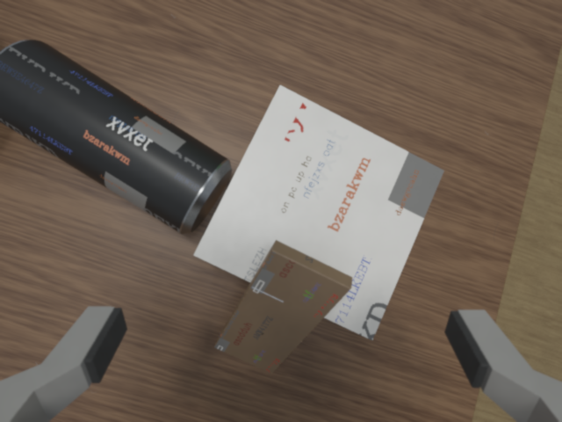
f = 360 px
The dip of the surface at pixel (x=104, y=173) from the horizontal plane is 49°.
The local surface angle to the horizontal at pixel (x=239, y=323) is 47°.
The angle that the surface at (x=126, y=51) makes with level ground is 0°.
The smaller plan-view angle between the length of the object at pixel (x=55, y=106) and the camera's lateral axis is 32°.
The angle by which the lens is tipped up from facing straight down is 8°.
